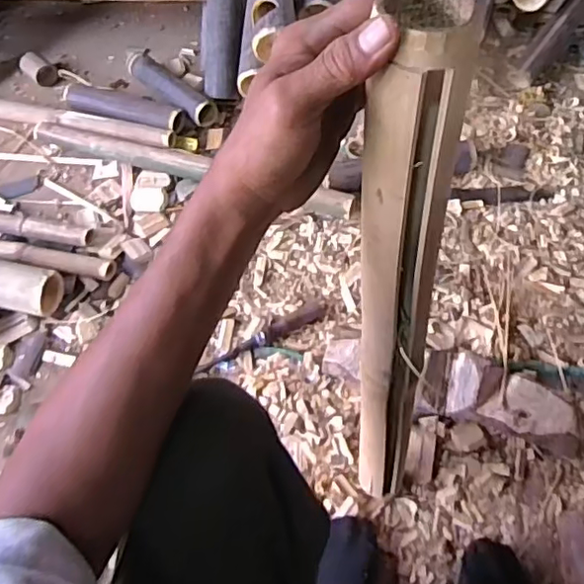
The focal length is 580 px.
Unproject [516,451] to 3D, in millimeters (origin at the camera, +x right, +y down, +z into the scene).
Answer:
(283, 188, 803)

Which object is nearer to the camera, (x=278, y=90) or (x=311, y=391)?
(x=278, y=90)

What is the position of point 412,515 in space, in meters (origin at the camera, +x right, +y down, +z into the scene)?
(0.144, 0.254, 0.778)

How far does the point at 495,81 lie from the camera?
1.120 m

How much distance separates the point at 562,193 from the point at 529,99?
0.769 ft

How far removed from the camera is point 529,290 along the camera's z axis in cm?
91.6

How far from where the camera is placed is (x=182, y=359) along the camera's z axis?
354mm

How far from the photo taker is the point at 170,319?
0.339 m

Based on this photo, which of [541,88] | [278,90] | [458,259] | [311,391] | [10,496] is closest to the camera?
[278,90]

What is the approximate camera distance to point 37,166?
1.089 metres

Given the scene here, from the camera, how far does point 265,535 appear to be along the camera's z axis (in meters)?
0.420

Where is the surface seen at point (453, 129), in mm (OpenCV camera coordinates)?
(89, -91, 310)

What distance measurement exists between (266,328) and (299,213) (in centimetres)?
21.3

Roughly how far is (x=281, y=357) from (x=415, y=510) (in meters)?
0.253

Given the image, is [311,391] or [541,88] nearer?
[311,391]

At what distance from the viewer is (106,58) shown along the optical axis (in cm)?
122.9

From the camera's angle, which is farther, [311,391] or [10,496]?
[311,391]

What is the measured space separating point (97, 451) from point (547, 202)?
86.1cm

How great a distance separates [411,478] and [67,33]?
120.9 cm

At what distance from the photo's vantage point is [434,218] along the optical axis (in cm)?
36.0

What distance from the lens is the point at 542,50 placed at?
42.81 inches

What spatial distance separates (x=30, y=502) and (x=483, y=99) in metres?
1.039

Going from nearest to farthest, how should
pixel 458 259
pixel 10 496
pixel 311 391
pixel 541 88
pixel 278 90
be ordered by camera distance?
pixel 278 90, pixel 10 496, pixel 311 391, pixel 458 259, pixel 541 88
